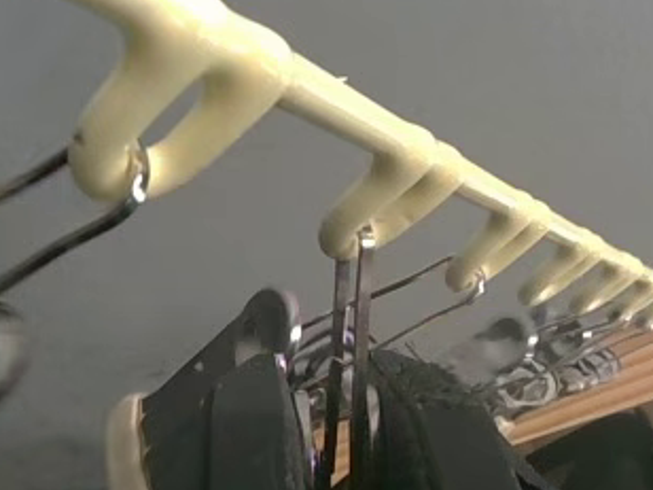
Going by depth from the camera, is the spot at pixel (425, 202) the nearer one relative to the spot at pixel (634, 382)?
Yes.
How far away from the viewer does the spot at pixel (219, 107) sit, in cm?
9.7 cm.
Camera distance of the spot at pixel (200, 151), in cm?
10.1 cm.
